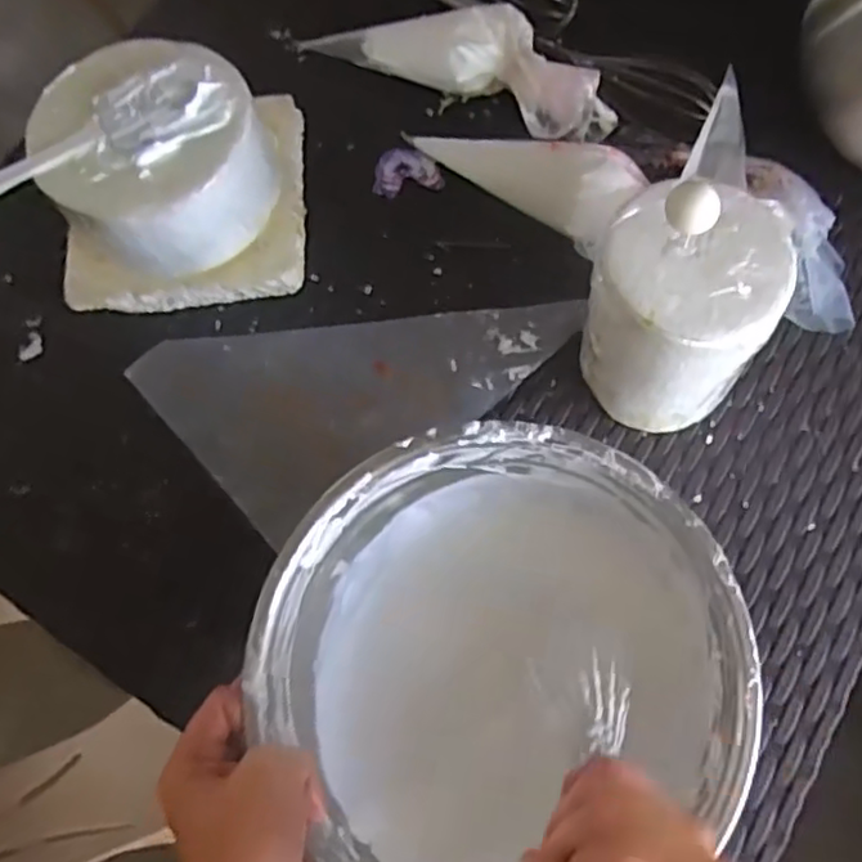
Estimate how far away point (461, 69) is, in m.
0.59
